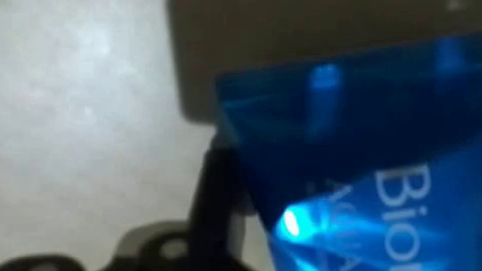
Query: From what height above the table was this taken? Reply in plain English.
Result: The camera is at 5 in.
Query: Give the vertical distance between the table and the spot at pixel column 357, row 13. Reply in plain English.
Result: It's 0 in up.
